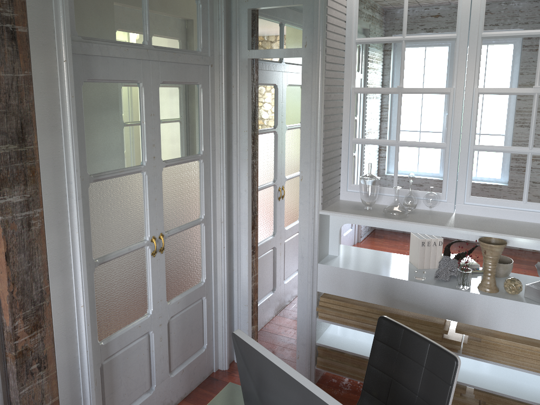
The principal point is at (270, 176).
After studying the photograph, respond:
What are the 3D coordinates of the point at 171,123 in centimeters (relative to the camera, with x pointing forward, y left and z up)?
(265, 56, 30)

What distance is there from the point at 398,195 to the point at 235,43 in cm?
139

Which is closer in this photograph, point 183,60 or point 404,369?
point 404,369

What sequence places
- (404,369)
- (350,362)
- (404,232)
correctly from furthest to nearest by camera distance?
(404,232) > (350,362) > (404,369)

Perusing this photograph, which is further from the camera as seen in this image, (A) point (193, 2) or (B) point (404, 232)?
(B) point (404, 232)

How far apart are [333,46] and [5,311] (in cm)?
217

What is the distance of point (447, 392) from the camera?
1.82 m

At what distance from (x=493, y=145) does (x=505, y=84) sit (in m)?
0.35

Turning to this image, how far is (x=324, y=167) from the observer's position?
2.88 meters

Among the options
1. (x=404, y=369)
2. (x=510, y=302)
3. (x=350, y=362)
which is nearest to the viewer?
(x=404, y=369)

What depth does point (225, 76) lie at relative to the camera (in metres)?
2.93

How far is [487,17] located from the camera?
8.59 ft

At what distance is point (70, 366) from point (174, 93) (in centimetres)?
148

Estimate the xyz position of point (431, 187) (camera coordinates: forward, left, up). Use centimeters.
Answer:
(280, -97, -7)

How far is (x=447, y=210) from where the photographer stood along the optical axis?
2855 mm

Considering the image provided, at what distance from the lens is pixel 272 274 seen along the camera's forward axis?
156 inches

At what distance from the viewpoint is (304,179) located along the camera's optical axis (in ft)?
9.54

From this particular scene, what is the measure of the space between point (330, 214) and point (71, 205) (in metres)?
1.50

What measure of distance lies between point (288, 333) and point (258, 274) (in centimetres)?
54

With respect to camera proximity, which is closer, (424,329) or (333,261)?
(424,329)

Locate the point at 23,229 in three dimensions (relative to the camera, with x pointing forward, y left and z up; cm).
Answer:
(183, 97, -21)

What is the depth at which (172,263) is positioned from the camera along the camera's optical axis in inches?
109

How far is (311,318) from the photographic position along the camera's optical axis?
9.93ft
